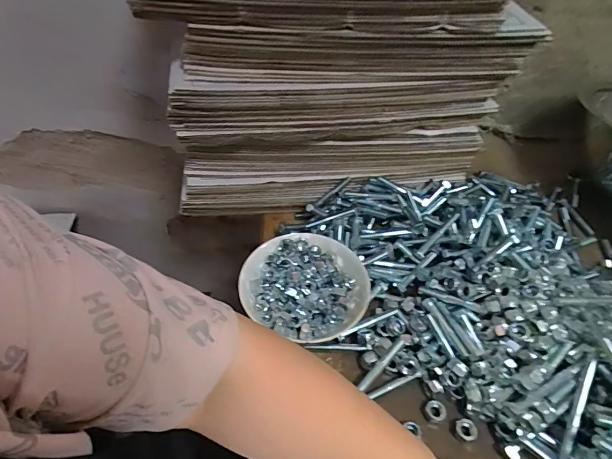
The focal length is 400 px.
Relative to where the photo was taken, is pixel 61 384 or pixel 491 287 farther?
pixel 491 287

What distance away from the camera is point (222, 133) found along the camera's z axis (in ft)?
1.485

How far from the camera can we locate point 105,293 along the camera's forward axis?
0.200 metres

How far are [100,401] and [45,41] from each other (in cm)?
56.8

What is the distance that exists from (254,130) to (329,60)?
11.3cm

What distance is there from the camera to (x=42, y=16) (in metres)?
0.520

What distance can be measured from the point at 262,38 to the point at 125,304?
0.320 m

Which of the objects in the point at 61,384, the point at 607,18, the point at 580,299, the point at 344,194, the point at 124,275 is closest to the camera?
the point at 61,384

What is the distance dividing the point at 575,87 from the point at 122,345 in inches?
33.23

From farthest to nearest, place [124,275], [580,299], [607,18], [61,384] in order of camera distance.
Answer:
1. [607,18]
2. [580,299]
3. [124,275]
4. [61,384]

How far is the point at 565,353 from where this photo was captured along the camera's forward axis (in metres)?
0.385

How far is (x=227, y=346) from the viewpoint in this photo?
0.254m

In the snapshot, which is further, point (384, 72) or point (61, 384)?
point (384, 72)

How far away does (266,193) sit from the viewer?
525mm

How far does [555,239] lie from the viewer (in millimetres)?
502

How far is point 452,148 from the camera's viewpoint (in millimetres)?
531

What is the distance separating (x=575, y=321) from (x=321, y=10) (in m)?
0.408

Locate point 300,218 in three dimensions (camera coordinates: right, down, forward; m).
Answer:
(-0.008, -0.016, 0.561)

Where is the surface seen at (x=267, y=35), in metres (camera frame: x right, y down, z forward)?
(-0.040, -0.202, 0.414)

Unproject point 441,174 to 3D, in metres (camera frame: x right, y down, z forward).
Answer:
(0.192, -0.079, 0.564)

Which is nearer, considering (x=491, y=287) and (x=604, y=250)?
(x=491, y=287)

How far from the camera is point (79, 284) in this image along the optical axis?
19.0 cm

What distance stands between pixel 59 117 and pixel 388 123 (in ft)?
1.901
